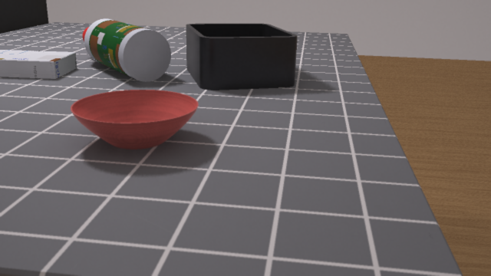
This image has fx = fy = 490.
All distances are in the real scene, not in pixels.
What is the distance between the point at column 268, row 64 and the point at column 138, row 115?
8.1 inches
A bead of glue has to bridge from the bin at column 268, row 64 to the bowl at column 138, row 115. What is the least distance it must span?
5.3 inches
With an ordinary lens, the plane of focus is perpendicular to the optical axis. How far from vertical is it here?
19 deg
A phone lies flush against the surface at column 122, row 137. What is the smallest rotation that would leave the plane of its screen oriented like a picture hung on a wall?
44 deg
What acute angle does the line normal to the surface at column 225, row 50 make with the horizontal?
0 deg
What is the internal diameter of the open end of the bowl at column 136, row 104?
4.0 inches
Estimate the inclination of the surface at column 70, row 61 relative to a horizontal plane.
90 deg
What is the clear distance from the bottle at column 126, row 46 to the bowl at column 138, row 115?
6.1 inches
